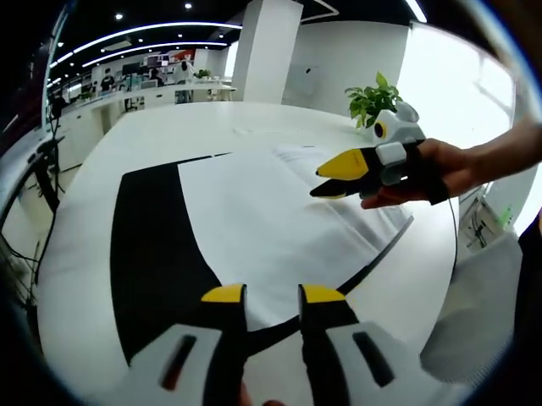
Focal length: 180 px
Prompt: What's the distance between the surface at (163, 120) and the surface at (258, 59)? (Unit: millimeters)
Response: roughly 2432 mm

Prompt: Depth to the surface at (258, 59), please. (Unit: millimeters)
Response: Roughly 2040 mm.

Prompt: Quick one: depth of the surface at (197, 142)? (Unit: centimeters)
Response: That's 37.4 cm.

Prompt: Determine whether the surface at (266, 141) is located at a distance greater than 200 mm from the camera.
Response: yes

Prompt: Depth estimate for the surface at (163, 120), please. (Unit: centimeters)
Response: Roughly 50.0 cm.

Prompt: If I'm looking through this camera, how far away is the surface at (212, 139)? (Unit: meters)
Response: The surface at (212, 139) sits about 0.397 m away.

